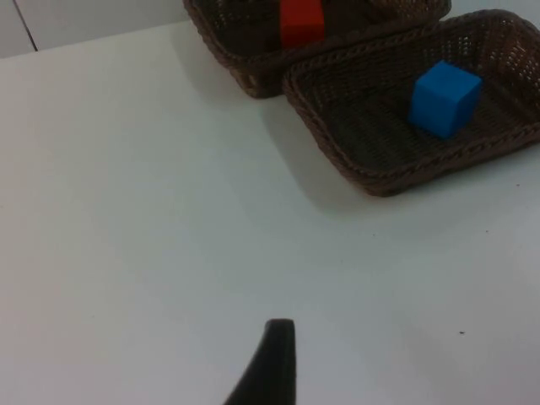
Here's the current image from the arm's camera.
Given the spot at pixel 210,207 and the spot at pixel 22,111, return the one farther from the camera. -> spot at pixel 22,111
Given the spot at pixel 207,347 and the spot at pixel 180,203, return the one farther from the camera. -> spot at pixel 180,203
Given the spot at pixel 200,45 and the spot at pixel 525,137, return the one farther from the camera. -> spot at pixel 200,45
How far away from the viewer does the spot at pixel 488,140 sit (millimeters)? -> 475
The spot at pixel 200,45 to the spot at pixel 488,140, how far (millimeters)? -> 402
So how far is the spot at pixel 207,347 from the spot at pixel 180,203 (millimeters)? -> 160
